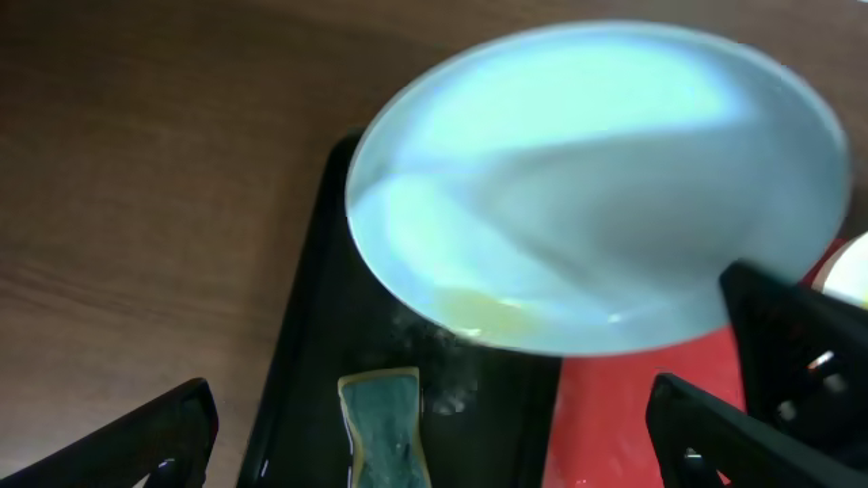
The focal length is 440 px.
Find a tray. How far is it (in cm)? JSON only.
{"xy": [350, 332], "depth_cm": 32.3}
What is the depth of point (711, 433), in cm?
7.5
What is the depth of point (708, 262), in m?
0.202
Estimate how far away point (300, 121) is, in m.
0.352
